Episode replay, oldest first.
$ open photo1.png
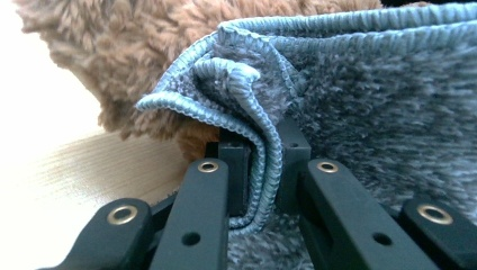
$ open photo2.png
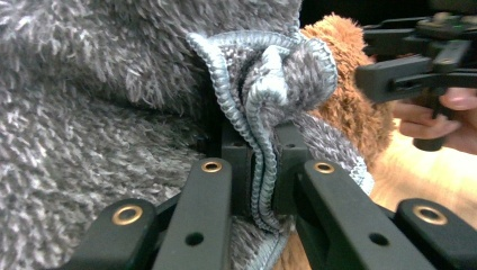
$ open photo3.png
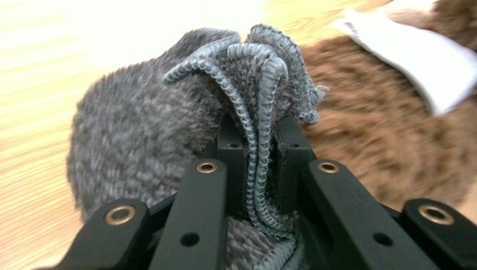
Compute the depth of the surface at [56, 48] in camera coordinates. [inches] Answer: 10.4 in
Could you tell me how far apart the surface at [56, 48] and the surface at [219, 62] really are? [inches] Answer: 10.5 in
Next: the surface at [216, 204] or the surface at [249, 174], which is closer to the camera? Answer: the surface at [216, 204]
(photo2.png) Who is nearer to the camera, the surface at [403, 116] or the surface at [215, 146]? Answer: the surface at [215, 146]
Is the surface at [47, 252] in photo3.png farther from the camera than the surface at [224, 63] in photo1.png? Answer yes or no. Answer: yes
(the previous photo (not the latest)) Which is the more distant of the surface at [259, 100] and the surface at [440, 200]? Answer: the surface at [440, 200]
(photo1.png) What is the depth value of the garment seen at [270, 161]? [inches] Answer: 3.4 in
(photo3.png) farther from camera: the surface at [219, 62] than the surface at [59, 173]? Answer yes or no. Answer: no
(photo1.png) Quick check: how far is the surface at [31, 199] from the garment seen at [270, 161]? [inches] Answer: 5.1 in
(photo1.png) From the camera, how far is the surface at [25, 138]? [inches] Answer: 5.6 in
